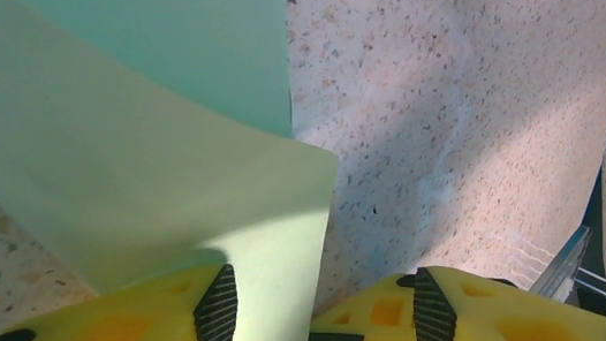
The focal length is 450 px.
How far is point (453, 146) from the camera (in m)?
0.18
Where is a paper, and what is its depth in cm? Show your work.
Location: (130, 179)
Opposite edges: (75, 271), (167, 91)
Apparent span = √((167 − 75)² + (271 − 91)²) = 202 px
Actual span ≈ 3.6 cm
Depth = focal length × actual span ÷ apparent span = 450 × 3.6 ÷ 202 = 8.0 cm
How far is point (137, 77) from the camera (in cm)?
7.4
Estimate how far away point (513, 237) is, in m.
0.30
